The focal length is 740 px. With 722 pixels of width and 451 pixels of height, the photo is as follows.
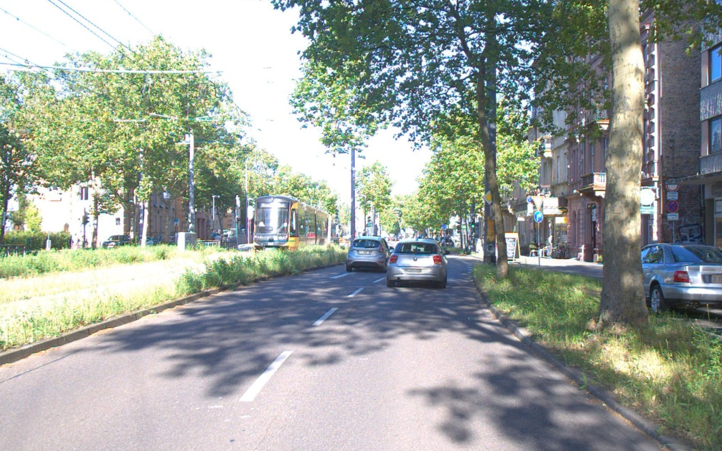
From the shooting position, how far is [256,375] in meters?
8.07

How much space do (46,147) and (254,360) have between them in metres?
40.6

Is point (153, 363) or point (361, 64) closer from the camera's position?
point (153, 363)

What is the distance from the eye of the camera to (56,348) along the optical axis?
9.72 metres

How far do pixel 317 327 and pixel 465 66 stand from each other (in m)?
10.9

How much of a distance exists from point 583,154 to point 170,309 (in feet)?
132

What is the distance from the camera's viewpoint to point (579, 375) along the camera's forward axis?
7.94 meters

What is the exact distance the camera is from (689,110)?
35613 millimetres

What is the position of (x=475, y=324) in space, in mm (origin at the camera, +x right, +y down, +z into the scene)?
(2049, 1682, 13165)

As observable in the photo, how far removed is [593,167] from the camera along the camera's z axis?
159ft

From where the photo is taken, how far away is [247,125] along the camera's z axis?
80344mm

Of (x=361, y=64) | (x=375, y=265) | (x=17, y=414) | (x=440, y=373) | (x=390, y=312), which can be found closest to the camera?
(x=17, y=414)

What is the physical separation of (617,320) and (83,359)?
6909 millimetres

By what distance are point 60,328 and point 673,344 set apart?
8140mm

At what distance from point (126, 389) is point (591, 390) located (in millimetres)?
4609

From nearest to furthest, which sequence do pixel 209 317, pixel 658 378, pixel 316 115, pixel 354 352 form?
1. pixel 658 378
2. pixel 354 352
3. pixel 209 317
4. pixel 316 115

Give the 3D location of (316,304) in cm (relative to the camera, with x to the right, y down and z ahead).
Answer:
(-98, 167, 1646)

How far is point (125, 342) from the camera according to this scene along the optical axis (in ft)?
34.6

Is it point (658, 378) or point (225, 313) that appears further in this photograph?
point (225, 313)

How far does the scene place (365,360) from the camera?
30.2 ft

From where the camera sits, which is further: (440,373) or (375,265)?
(375,265)

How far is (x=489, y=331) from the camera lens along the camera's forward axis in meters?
12.0

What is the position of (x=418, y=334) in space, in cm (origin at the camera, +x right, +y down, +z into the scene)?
(92, 164, 1167)
